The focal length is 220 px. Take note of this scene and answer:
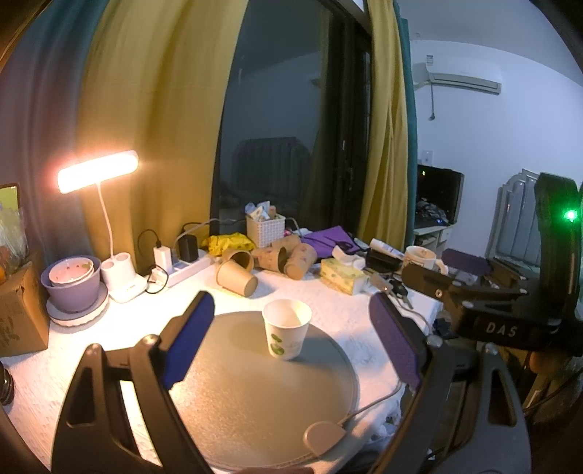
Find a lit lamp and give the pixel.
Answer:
(98, 170)

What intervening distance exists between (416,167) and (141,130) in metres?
1.301

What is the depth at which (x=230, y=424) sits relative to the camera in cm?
19.2

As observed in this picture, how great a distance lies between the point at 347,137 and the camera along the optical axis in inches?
44.51

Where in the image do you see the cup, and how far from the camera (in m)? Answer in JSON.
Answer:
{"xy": [286, 328], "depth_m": 0.280}

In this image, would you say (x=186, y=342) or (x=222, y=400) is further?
(x=222, y=400)

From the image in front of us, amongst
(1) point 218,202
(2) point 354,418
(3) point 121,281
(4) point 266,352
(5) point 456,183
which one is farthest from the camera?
(5) point 456,183

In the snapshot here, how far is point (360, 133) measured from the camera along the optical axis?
111.5cm

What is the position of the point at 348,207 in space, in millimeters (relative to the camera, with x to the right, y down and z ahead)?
(335, -167, 1253)

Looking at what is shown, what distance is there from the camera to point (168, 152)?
1.469 ft

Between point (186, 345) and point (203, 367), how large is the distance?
26.6 centimetres

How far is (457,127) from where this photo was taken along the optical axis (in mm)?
1471

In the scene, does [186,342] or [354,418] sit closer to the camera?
[186,342]

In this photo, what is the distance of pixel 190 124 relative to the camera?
447mm

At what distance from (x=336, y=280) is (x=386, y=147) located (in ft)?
3.018

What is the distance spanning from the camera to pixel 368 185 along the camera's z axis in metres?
1.149

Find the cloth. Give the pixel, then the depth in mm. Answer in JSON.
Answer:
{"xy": [321, 302], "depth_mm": 473}

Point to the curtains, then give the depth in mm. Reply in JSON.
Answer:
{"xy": [145, 109], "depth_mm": 366}

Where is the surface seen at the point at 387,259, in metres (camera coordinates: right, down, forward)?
(0.294, 0.069, 0.627)

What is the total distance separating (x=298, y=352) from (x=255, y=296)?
19.3 centimetres

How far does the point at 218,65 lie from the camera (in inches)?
16.13
